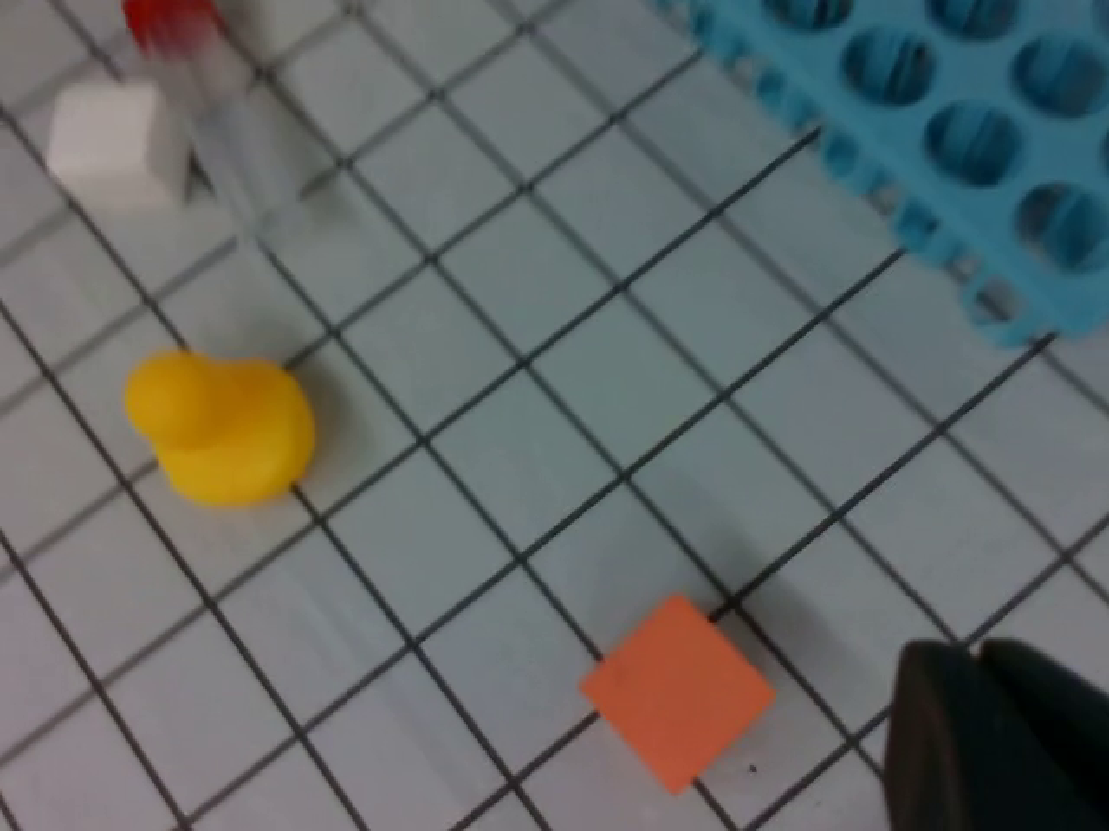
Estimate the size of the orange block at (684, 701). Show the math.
True size ≈ 3.6 cm
Endpoints: (626, 640), (727, 745)
Size in the image = √((727 − 626)² + (745 − 640)²) = 146 px
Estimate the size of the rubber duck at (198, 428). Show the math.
True size ≈ 5.1 cm
Endpoints: (136, 428), (314, 428)
Size in the image = 314 − 136 = 178 px
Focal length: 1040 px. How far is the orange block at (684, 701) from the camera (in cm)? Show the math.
Depth = focal length × true size ÷ size in the image = 1040 × 3.6 ÷ 146 = 25.6 cm
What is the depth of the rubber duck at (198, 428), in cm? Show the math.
Depth = focal length × true size ÷ size in the image = 1040 × 5.1 ÷ 178 = 29.8 cm
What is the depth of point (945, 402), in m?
0.328
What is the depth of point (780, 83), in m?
0.357
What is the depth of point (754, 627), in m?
0.311
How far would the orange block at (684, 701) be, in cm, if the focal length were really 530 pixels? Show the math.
Depth = focal length × true size ÷ size in the image = 530 × 3.6 ÷ 146 = 13.1 cm
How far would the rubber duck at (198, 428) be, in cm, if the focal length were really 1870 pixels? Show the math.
Depth = focal length × true size ÷ size in the image = 1870 × 5.1 ÷ 178 = 53.6 cm
